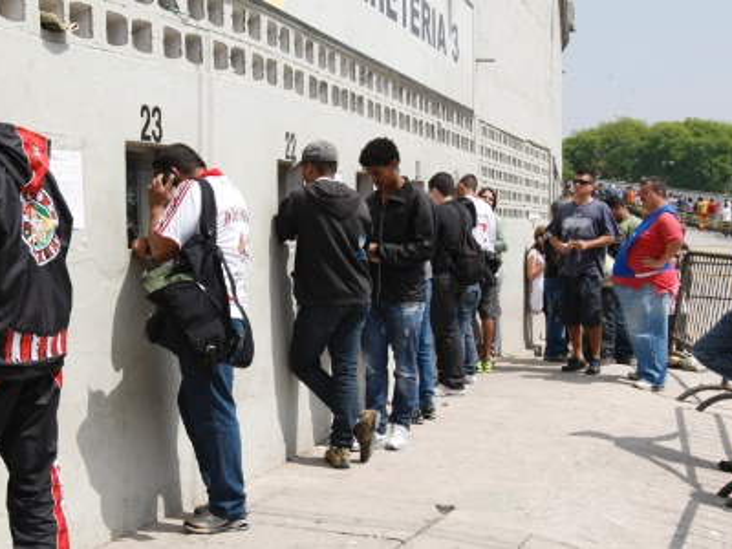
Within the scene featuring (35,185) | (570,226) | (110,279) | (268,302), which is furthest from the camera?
(570,226)

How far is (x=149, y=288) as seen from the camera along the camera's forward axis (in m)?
4.68

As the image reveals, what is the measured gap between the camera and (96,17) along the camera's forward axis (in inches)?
178

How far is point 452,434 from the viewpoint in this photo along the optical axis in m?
7.49

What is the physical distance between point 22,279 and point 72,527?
55.3 inches

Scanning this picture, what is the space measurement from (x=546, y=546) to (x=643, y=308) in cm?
452

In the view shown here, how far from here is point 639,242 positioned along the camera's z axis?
9.19 m

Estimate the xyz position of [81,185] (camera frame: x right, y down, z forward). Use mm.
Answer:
(-1136, -355, 4398)

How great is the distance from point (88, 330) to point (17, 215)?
118 cm

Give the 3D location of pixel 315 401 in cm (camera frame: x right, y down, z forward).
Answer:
(-31, 79, 694)

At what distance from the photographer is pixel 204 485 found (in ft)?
17.9

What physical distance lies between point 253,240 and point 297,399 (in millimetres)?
1147

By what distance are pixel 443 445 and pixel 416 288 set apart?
1066 millimetres

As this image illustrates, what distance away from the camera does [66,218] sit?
12.5 ft

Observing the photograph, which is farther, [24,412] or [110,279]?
[110,279]

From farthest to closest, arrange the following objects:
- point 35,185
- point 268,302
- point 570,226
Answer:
point 570,226, point 268,302, point 35,185

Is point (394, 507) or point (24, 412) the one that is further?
point (394, 507)

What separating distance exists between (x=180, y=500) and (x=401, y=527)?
1050mm

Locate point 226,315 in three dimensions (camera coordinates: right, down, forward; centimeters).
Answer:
(-61, 18, 481)

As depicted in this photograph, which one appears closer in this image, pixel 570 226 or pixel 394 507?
pixel 394 507

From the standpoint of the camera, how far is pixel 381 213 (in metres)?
6.87

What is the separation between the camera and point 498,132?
14.0 metres

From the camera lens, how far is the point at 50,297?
143 inches
